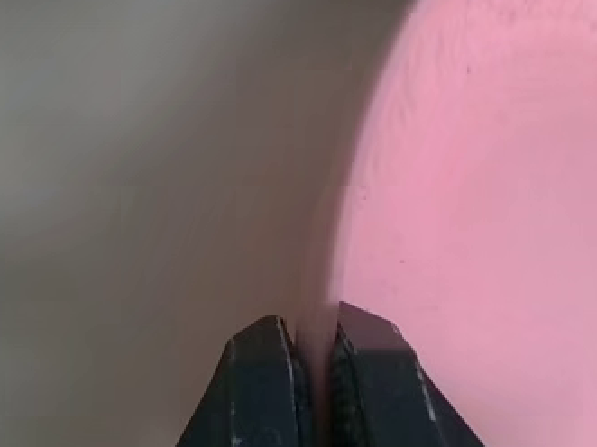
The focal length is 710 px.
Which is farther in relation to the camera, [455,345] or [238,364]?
[455,345]

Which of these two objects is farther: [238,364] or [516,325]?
[516,325]

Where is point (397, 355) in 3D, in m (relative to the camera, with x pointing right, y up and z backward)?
(0.011, -0.015, -0.079)

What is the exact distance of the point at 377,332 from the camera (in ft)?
0.275

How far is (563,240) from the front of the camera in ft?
0.505

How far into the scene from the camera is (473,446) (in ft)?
0.228

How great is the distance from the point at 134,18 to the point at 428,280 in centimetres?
8.2

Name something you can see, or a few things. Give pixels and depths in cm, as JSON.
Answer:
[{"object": "salmon pink plate", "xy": [561, 199], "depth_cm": 15.6}]

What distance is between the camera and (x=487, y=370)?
132mm

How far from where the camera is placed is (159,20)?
0.152 metres

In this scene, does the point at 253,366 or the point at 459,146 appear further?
the point at 459,146

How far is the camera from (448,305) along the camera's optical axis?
12.9 cm

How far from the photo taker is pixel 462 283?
13.3 centimetres

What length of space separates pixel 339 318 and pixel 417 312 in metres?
0.039

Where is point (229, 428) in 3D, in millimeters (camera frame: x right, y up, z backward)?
(-7, -20, -68)

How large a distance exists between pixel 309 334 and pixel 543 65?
0.090m

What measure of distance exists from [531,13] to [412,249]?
2.43 inches

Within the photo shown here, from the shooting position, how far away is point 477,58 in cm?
14.6
